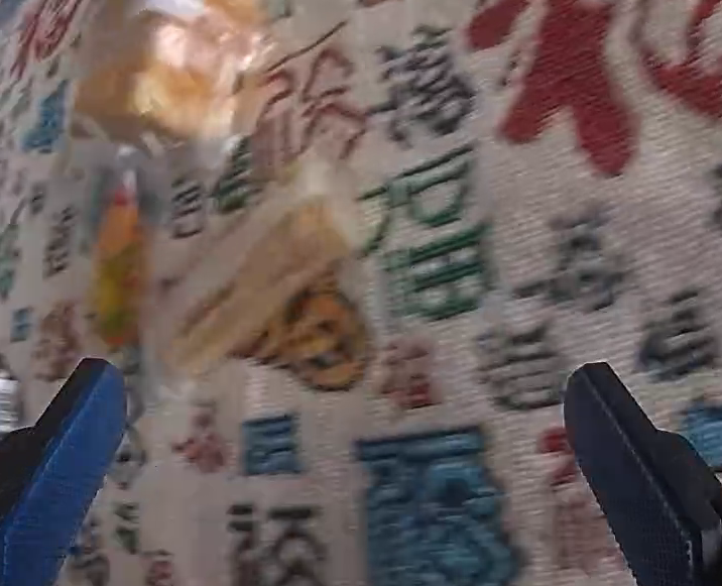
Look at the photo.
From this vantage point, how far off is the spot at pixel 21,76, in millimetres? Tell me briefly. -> 412 mm, roughly.
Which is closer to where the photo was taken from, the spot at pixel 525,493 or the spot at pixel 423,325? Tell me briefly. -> The nearer one is the spot at pixel 525,493.
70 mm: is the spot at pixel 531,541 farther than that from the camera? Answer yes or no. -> yes
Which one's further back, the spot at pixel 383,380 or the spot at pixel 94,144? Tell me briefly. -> The spot at pixel 94,144 is deeper.
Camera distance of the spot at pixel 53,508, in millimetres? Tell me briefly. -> Estimated at 79 mm.
